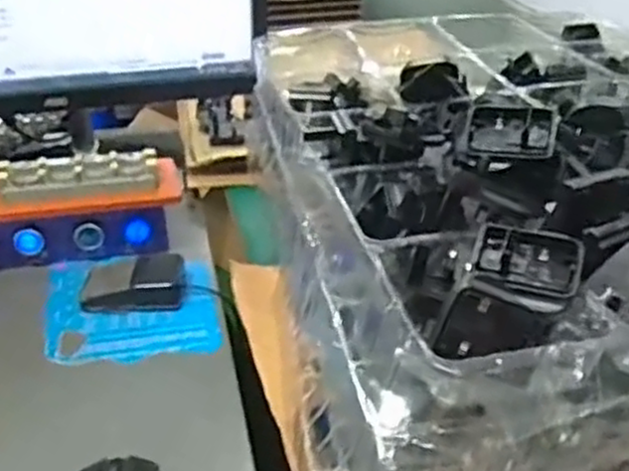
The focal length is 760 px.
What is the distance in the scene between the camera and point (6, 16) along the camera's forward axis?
2.488ft

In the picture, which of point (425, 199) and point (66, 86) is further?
point (66, 86)

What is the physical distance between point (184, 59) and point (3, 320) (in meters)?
0.349

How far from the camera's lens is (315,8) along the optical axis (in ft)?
4.997

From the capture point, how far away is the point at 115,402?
0.627 metres

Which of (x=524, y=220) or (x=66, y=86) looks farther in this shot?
(x=66, y=86)

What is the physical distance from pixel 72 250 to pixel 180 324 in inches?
6.57

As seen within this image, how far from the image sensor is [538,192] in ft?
1.476

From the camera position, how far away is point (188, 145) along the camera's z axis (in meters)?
0.957

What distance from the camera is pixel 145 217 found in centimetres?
80.4

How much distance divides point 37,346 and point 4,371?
3.9cm

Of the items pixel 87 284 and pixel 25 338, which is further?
pixel 87 284

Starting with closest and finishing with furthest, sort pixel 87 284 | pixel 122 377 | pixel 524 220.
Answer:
1. pixel 524 220
2. pixel 122 377
3. pixel 87 284

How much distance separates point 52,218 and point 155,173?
115mm

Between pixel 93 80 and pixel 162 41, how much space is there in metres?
0.094

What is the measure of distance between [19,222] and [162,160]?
0.161 metres

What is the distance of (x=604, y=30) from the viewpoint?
756 millimetres

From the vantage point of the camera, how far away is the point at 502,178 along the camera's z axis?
447 millimetres

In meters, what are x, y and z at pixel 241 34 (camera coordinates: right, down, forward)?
(-0.079, -0.216, 0.820)

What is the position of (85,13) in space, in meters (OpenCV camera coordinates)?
(-0.241, -0.233, 0.797)

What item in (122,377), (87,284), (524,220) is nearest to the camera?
(524,220)

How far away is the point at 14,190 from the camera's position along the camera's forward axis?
750 millimetres

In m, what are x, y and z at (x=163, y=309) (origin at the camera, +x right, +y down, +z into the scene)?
(-0.146, 0.072, 0.724)
